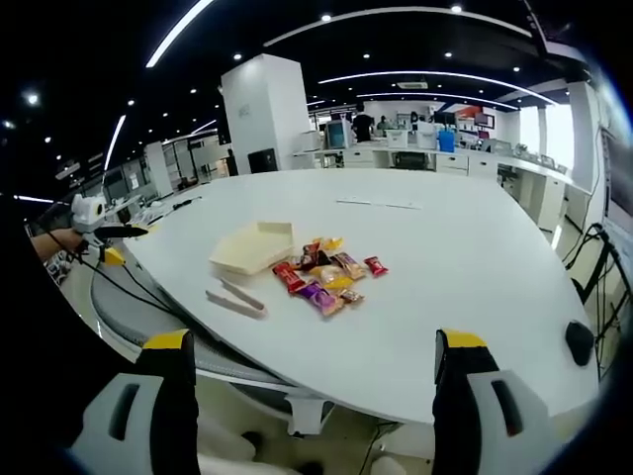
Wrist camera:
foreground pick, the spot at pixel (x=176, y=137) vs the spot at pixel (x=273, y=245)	spot at pixel (x=273, y=245)
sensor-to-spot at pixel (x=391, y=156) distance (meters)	3.05
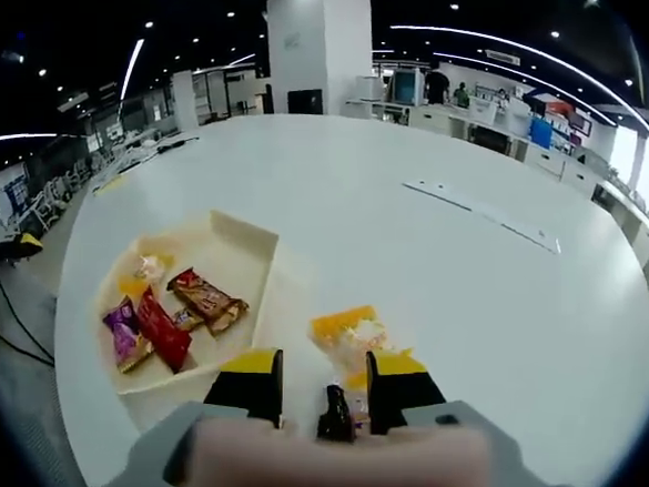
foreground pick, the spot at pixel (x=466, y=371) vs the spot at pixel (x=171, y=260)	spot at pixel (x=466, y=371)
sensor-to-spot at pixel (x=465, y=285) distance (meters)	0.20
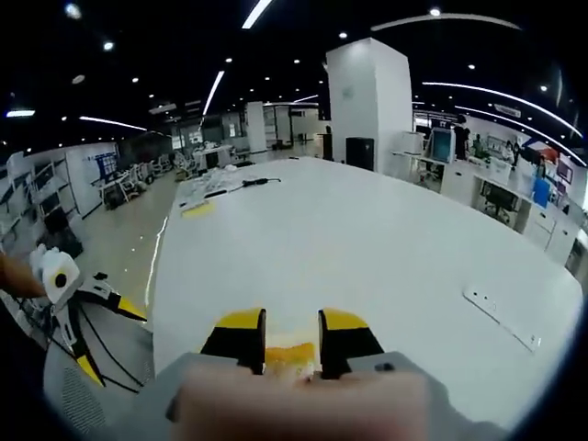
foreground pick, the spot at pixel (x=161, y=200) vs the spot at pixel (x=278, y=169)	spot at pixel (x=278, y=169)
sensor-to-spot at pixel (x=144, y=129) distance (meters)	4.68
